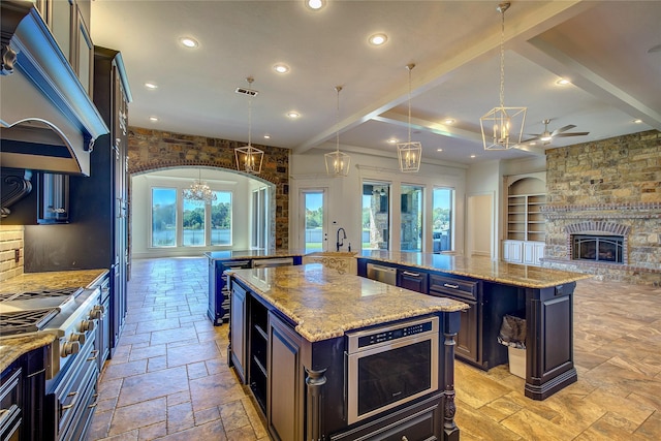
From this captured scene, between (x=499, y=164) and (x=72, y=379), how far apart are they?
973 centimetres

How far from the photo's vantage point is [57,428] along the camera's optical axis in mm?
1255

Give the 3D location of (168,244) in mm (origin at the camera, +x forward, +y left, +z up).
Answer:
(11055, 5941, -873)

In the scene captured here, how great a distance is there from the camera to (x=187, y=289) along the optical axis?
229 inches

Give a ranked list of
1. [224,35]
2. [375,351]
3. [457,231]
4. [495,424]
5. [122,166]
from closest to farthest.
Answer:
[375,351], [495,424], [224,35], [122,166], [457,231]

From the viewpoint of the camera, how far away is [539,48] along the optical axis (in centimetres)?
270

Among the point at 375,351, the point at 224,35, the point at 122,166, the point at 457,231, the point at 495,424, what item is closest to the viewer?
the point at 375,351

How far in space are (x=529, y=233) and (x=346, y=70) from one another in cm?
779

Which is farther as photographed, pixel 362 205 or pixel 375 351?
pixel 362 205

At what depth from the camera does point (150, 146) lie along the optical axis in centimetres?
582

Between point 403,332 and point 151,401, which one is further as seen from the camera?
point 151,401

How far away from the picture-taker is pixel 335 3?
2295mm

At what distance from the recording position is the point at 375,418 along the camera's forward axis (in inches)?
58.0

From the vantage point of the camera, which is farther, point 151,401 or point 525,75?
point 525,75

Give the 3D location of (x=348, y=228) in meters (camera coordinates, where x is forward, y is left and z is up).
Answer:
(7.44, -0.45, -0.20)

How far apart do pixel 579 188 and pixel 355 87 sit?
6577 millimetres

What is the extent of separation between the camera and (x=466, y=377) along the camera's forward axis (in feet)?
8.78

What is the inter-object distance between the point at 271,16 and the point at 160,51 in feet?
4.30

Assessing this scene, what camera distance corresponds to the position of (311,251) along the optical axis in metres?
4.67

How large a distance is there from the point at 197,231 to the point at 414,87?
33.8 ft

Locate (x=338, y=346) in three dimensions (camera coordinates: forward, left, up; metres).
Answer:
(1.38, -0.04, -0.58)

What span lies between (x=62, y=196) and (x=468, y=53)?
386 cm

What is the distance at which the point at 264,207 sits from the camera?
8.21 metres
